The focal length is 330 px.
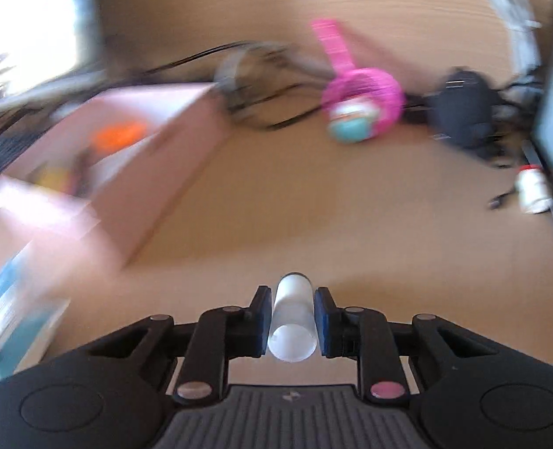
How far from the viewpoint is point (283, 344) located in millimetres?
114

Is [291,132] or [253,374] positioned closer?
[253,374]

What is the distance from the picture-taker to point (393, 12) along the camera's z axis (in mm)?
309

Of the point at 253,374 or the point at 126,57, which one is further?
the point at 126,57

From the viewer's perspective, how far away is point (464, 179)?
271 millimetres

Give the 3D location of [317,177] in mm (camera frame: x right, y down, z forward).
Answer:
(37, -42, 291)

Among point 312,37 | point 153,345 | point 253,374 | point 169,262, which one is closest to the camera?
point 153,345

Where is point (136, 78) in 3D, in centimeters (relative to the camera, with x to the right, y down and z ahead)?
(-23.1, -23.6, 46.4)

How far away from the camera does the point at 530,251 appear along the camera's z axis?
7.98 inches

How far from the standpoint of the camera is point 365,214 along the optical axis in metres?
0.254

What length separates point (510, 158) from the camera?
285 millimetres

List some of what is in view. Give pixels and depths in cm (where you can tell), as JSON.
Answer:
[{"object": "small white bottle", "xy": [531, 186], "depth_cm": 22.5}, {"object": "white tube", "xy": [291, 324]}]

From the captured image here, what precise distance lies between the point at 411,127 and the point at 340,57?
11.3 cm

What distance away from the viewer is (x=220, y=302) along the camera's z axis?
0.693 feet

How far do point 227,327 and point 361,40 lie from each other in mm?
381

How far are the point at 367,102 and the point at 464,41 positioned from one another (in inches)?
6.10

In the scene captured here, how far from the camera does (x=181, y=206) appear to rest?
28.4 cm
